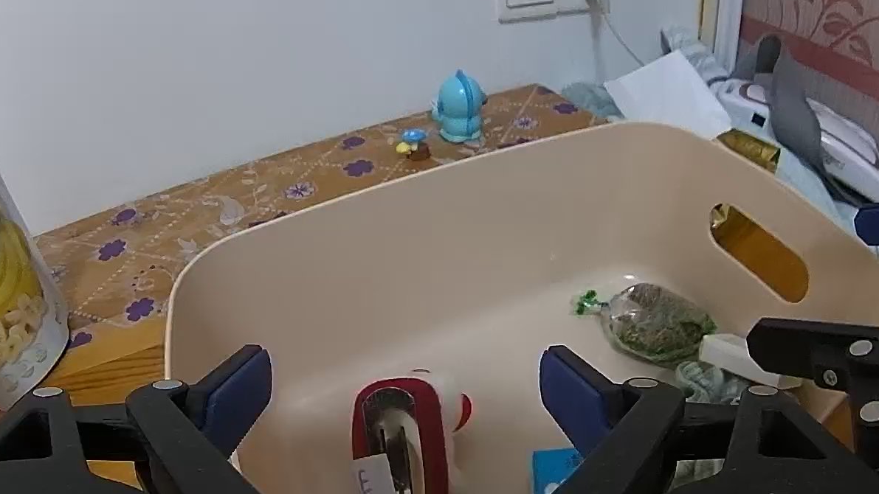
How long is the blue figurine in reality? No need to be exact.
roughly 7 centimeters
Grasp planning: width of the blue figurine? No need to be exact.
roughly 5 centimeters
